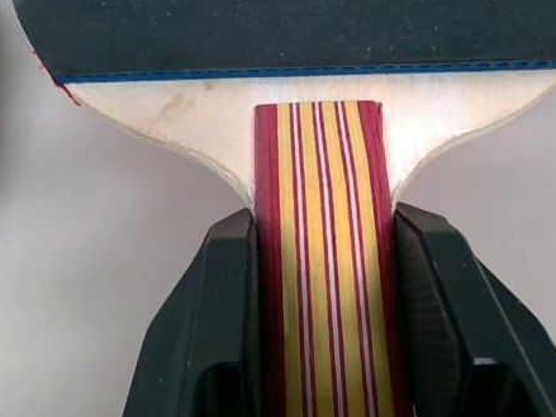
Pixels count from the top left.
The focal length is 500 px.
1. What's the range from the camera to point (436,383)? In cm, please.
Approximately 6.8 centimeters.
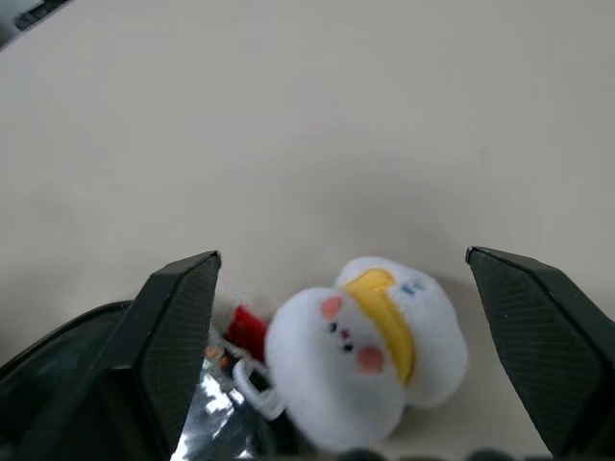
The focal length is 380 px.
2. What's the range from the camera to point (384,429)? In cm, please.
Approximately 12.7 centimeters.
